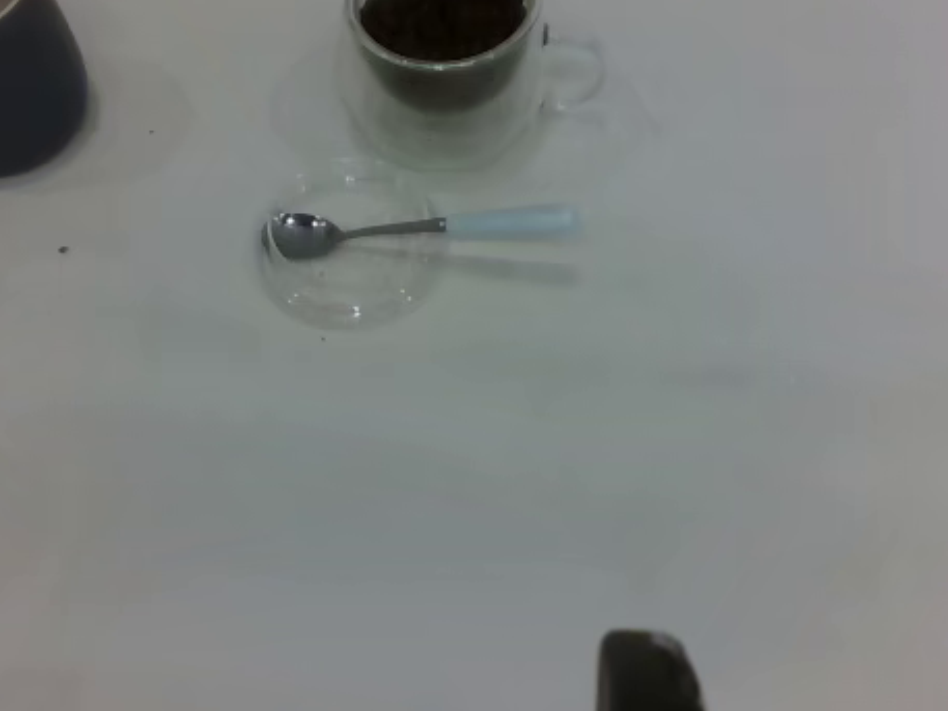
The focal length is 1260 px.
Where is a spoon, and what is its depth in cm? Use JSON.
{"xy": [299, 237], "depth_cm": 58.2}
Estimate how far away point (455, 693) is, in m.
0.475
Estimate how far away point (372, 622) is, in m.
0.489
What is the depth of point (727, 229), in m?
0.579
